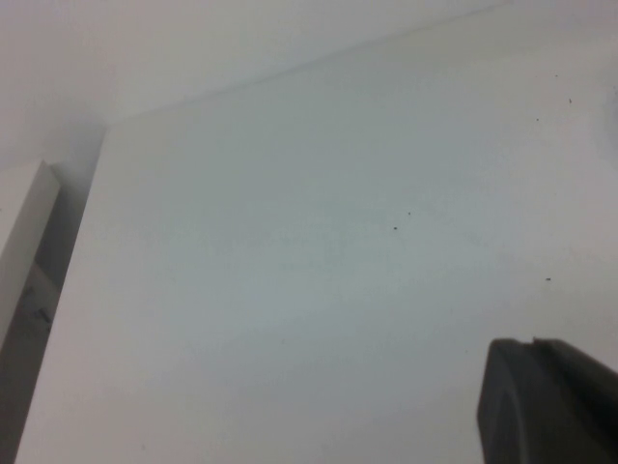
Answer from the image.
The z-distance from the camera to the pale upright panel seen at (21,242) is 0.569 m.
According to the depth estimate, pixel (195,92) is 0.625 m from the camera.
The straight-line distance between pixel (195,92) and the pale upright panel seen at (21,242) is 0.229 m.
